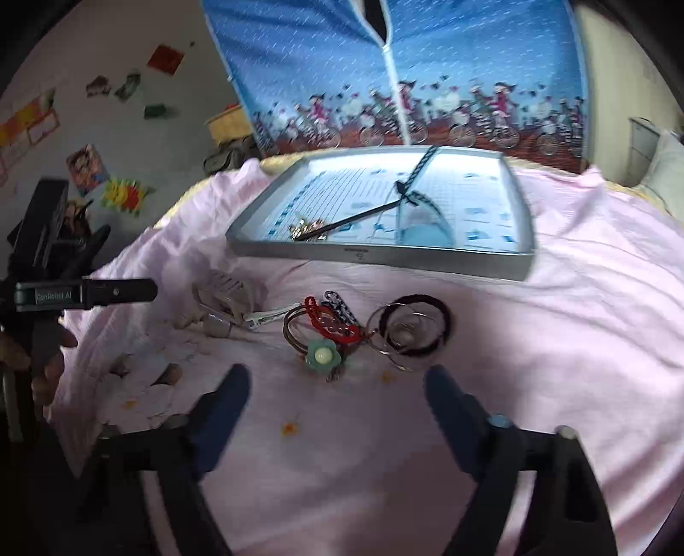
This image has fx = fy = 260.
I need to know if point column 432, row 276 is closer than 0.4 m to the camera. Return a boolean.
True
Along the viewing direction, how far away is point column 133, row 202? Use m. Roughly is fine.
Maybe 1.47 m.
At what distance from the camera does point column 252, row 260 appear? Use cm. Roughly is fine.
That's 30 cm.
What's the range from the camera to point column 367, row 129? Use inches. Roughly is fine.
35 in, roughly.
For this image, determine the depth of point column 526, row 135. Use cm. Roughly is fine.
The depth is 63 cm.
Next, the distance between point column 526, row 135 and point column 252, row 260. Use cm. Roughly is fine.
Estimated: 101 cm.
